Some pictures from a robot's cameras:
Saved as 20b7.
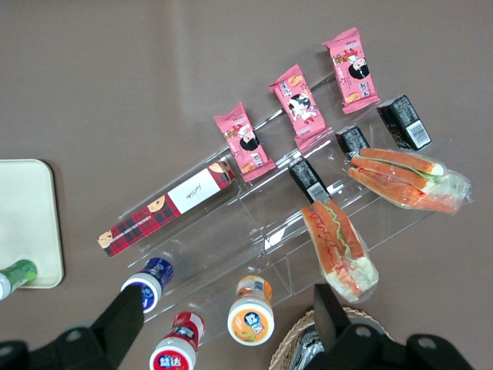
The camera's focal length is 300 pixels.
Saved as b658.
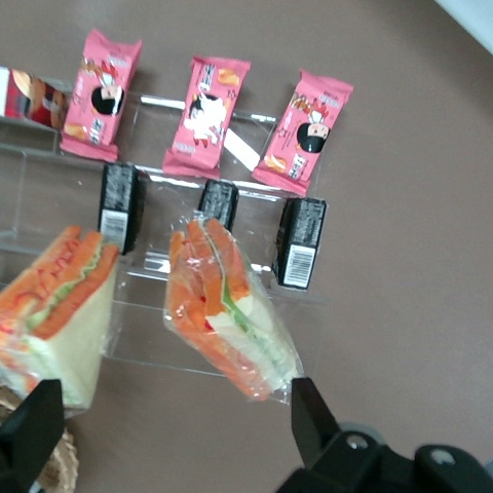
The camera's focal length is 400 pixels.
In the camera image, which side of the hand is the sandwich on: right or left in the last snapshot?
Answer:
left
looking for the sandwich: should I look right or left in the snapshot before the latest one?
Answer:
right
